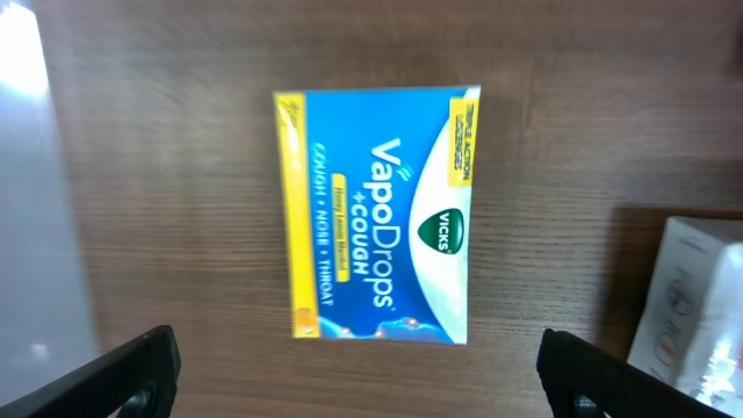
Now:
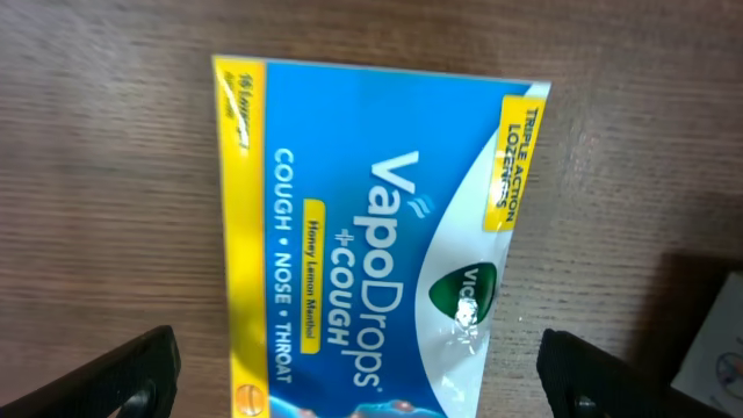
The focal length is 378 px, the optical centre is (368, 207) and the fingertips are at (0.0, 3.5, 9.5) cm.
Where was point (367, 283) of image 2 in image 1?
[376, 227]
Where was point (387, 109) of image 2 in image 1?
[377, 114]
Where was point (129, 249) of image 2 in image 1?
[223, 227]
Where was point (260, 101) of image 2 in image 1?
[303, 116]
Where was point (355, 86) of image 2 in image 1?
[359, 102]
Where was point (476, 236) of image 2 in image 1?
[444, 190]
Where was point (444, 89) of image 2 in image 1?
[411, 98]
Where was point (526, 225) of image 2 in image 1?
[498, 192]
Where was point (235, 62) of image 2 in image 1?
[285, 94]
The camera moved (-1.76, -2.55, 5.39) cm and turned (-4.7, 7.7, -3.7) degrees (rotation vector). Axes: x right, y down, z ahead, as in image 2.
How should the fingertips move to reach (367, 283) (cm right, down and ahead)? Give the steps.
In image 1: (376, 227)
Lens distortion: small
Without the rotation = (376, 227) rotated by (4.7, -7.7, 3.7) degrees = (325, 195)
Parallax in y = 195 - 283 = -88 px
Pixels from centre = 195 - 207 = -12 px
Depth = (focal length * move down - pixels from centre * move ahead) / parallax = (378 * (-2.55) - (-12) * 5.39) / (-88) = (-963.9 - (-64.68)) / (-88) = -899.22 / (-88) = 10.2 cm
Right of the camera = (x - centre x) * depth / focal length = (367 - 368) * 10.2 / 378 = 0.0 cm
Down from the camera = (y - centre y) * depth / focal length = (283 - 207) * 10.2 / 378 = 2.1 cm
From the fingertips = (right, down, depth) - fingertips = (0.0, 2.1, 10.2) - (0.0, 3.5, 9.5) = (0.0, -1.4, 0.7) cm
Between the fingers? maybe
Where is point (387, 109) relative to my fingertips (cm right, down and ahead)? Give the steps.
In image 1: (377, 114)
Lens distortion: small
Without the rotation = (377, 114) rotated by (4.7, -7.7, 3.7) degrees = (333, 79)
Parallax in x = 333 - 387 = -54 px
Pixels from centre = 333 - 368 = -35 px
Depth = (focal length * move right - pixels from centre * move ahead) / parallax = (378 * (-1.76) - (-35) * 5.39) / (-54) = (-665.28 - (-188.65)) / (-54) = -476.63 / (-54) = 8.8 cm
Right of the camera = (x - centre x) * depth / focal length = (387 - 368) * 8.8 / 378 = 0.4 cm
Down from the camera = (y - centre y) * depth / focal length = (109 - 207) * 8.8 / 378 = -2.3 cm
From the fingertips = (right, down, depth) - fingertips = (0.4, -2.3, 8.8) - (0.0, 3.5, 9.5) = (0.4, -5.8, -0.7) cm
Between the fingers? no
